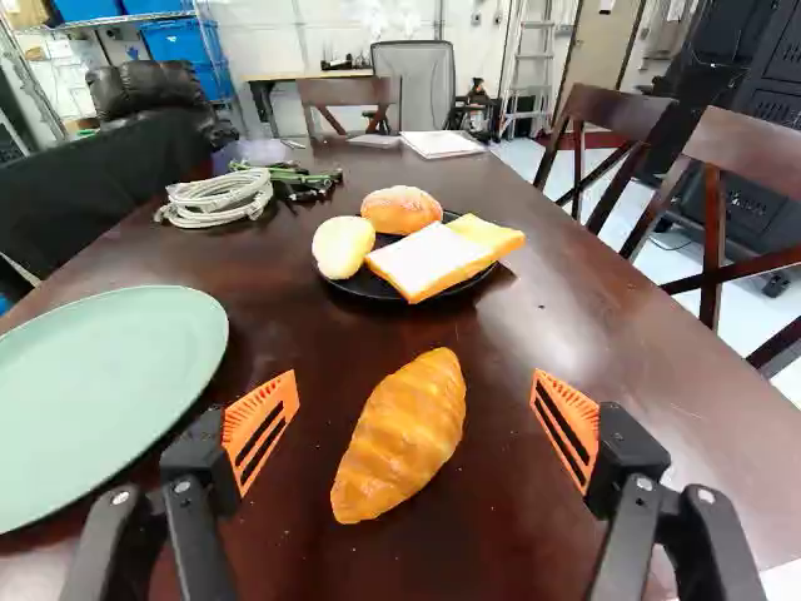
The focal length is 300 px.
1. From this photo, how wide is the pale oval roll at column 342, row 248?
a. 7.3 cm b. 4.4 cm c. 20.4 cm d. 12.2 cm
a.
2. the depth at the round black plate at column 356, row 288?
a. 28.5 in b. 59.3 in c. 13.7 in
c.
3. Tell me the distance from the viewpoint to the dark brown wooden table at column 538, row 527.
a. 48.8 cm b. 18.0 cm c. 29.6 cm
b.
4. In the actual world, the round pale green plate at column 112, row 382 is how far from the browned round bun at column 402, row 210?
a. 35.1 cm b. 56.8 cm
a.
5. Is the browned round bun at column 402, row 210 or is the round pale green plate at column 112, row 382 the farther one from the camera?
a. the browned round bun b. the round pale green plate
a.
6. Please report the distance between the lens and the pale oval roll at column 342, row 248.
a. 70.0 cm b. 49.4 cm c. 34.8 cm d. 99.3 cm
c.
